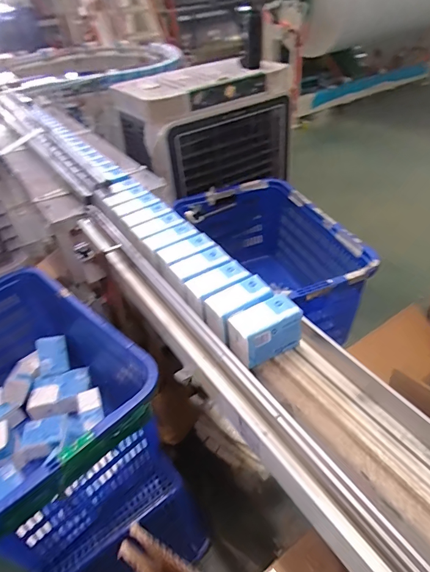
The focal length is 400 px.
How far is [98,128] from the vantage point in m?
2.617

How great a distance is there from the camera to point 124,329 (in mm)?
1145

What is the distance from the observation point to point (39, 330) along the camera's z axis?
134.0 cm

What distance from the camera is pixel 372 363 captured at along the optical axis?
785 mm

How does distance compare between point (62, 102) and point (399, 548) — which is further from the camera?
point (62, 102)

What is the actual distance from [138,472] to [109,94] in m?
2.257

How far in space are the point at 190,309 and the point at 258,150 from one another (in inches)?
45.14

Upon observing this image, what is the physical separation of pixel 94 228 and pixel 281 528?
3.667ft

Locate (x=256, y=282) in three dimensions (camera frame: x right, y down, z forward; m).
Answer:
(0.081, -0.008, 0.765)

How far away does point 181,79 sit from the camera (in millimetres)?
1645

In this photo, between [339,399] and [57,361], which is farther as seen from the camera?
[57,361]

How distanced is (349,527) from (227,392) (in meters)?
0.268

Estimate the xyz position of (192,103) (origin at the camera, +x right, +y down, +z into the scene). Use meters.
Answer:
(-0.085, -0.683, 1.478)

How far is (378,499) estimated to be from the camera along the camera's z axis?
0.534 meters

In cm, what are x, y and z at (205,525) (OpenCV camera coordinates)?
(-3.2, 81.7, 135.0)

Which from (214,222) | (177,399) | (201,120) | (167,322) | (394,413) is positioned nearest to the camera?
(394,413)

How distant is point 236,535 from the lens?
1.311 m

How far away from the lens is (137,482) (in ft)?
3.440

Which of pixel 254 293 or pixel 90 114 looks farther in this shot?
pixel 90 114

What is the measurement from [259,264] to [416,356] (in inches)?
44.64

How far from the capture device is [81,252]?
96.5 cm

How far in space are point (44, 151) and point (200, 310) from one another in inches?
43.89

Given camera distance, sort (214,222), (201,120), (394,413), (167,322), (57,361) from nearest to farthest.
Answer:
(394,413)
(167,322)
(57,361)
(201,120)
(214,222)
